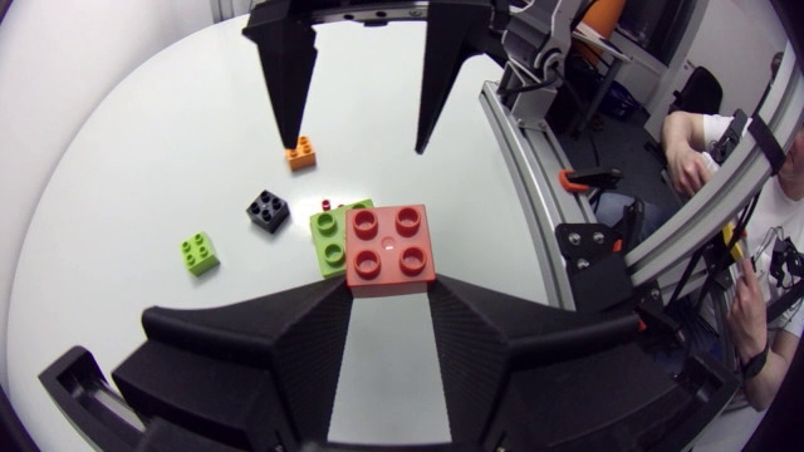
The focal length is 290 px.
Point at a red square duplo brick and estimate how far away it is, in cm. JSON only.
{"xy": [390, 252], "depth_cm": 10.9}
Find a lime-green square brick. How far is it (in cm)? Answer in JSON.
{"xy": [199, 256], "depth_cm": 22.2}
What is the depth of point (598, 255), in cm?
23.2
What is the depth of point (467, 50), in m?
0.127
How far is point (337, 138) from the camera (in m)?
0.351
